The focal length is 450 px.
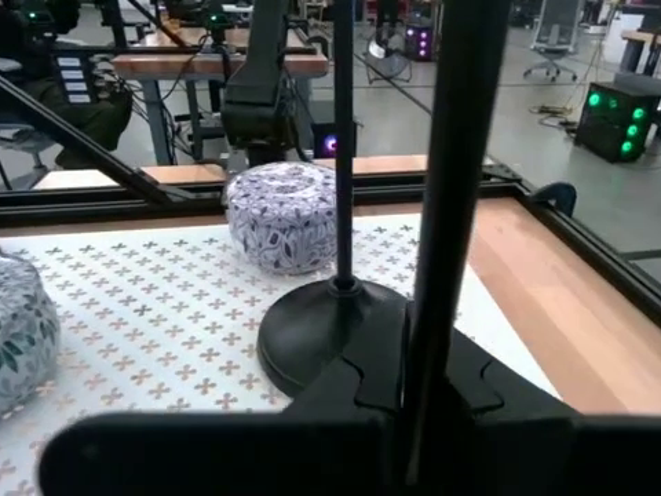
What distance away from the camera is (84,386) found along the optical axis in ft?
0.545

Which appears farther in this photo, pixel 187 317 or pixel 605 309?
pixel 605 309

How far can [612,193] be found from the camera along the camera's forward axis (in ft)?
8.468

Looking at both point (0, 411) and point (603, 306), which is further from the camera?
point (603, 306)

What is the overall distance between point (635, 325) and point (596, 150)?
3300 millimetres

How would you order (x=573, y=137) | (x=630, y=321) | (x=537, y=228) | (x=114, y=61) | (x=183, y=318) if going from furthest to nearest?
(x=573, y=137) > (x=114, y=61) > (x=537, y=228) > (x=630, y=321) > (x=183, y=318)

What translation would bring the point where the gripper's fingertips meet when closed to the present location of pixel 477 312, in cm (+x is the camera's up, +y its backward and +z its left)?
(-1.1, -8.8, -4.7)

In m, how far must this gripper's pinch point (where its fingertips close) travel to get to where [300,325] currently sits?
0.068

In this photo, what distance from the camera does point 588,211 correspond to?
93.57 inches

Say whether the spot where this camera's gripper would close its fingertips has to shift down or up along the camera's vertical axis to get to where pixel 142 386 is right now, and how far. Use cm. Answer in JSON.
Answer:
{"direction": "down", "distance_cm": 3.2}

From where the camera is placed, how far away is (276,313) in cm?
18.2

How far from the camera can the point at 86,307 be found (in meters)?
0.204

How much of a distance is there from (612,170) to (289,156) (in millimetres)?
3019

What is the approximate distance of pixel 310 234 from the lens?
204mm

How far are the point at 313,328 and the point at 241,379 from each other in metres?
0.032

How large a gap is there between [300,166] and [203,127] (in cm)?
294.9

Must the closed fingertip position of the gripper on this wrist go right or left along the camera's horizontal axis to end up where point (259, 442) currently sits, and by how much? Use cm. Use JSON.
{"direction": "left", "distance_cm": 2.4}

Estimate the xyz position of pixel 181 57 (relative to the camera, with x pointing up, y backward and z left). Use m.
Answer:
(0.705, -1.681, 0.548)

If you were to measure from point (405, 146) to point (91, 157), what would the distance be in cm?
288.5

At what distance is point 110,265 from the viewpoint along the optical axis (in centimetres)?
23.3

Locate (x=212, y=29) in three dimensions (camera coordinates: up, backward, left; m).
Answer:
(0.864, -1.788, 0.462)

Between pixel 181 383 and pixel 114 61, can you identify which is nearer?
pixel 181 383

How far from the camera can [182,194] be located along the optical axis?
1.980 ft

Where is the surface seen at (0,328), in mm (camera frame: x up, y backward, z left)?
(-24, -141, 98)

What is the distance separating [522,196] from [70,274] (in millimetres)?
578

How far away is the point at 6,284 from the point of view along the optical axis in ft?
0.501

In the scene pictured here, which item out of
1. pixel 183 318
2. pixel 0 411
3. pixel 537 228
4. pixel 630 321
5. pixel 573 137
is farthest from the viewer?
pixel 573 137
